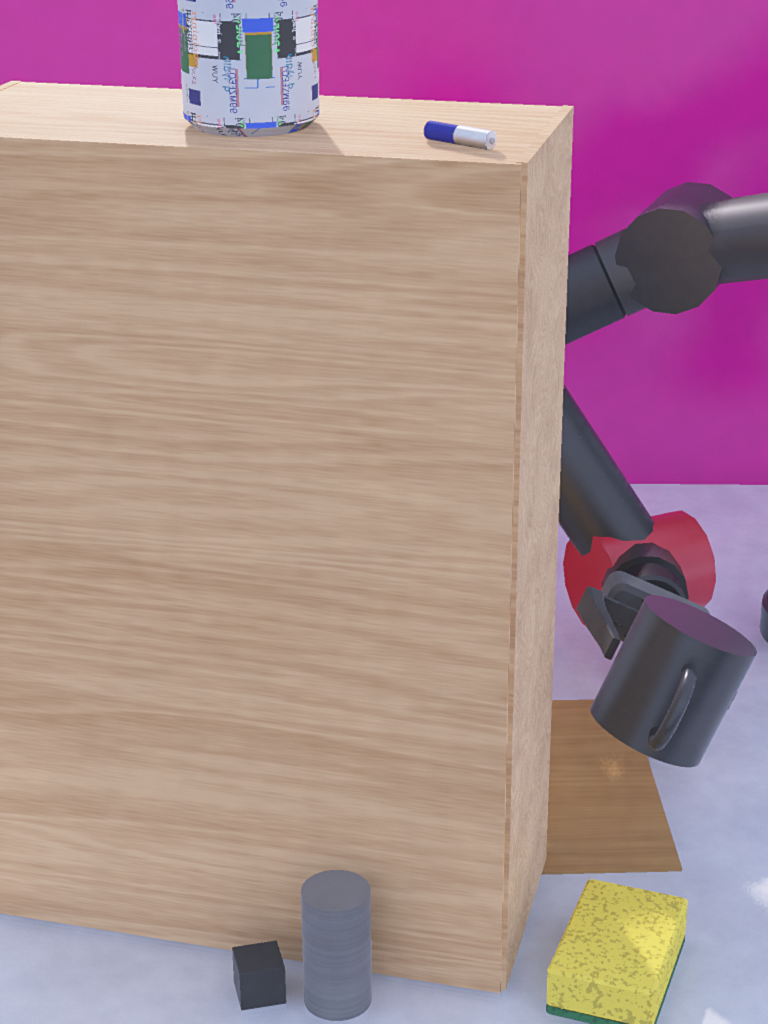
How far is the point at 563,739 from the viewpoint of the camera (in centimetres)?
146.4

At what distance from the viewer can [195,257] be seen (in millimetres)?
1025

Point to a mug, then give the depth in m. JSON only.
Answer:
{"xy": [672, 681], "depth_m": 1.230}

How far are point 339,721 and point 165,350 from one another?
10.00 inches

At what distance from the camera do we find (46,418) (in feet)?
3.579

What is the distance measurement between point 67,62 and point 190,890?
36.45 inches

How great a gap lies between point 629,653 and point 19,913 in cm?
45.7

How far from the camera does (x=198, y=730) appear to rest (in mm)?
1153

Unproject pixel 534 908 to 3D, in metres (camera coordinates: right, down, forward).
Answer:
(0.105, 0.275, 1.262)

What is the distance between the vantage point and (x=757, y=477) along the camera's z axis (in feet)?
6.376

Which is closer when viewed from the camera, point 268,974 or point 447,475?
point 447,475

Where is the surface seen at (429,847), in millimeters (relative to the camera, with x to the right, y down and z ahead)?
(29, 211, 1144)

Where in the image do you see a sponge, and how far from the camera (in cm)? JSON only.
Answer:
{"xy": [616, 955], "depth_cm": 115.9}

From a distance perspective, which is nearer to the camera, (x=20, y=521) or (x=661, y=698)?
(x=20, y=521)

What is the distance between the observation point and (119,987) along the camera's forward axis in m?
1.187

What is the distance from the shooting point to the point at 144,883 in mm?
1214

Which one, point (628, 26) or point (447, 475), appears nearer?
point (447, 475)

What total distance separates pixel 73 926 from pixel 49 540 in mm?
293

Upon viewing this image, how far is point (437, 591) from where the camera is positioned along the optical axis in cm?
107.0
